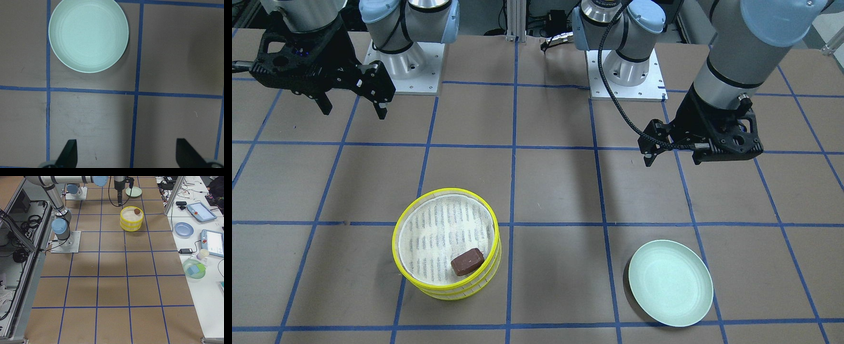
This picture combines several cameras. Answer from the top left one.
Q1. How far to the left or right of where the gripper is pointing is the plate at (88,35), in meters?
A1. Left by 0.077 meters

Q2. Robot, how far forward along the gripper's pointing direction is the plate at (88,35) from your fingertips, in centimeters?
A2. 28.4 centimeters

